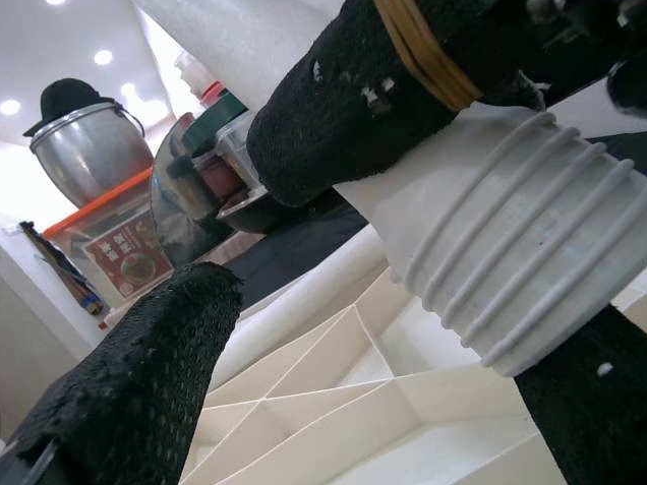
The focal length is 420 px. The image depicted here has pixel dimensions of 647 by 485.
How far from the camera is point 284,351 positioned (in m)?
0.30

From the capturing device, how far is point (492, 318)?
69 mm

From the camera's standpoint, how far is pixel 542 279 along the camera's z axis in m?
0.06

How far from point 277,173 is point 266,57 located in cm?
4.2

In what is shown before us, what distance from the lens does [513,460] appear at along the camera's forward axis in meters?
0.13

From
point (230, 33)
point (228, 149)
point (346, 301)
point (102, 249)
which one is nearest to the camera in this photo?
point (230, 33)

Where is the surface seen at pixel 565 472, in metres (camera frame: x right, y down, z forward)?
(0.040, 0.038, 0.068)

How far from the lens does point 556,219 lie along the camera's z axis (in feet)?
0.20

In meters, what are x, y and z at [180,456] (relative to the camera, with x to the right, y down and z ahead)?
(-0.024, 0.036, 0.069)

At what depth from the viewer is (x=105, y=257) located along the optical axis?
1.04m

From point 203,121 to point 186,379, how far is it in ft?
2.63

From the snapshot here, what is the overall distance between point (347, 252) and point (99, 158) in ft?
3.06

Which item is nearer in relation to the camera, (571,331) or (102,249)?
(571,331)

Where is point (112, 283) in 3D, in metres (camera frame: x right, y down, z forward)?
(-0.540, 0.104, 1.057)

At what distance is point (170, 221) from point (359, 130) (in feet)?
3.51

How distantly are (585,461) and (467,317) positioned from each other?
2.7cm

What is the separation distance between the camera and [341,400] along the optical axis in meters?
0.23

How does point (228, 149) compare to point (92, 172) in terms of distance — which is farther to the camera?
point (92, 172)

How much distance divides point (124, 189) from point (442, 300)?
1091mm

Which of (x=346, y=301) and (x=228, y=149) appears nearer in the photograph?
(x=346, y=301)

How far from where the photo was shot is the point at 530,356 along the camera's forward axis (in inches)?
2.64

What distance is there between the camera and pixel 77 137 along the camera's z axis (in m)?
1.03

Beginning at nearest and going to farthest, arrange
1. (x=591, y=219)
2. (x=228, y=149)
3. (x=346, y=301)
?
(x=591, y=219), (x=346, y=301), (x=228, y=149)
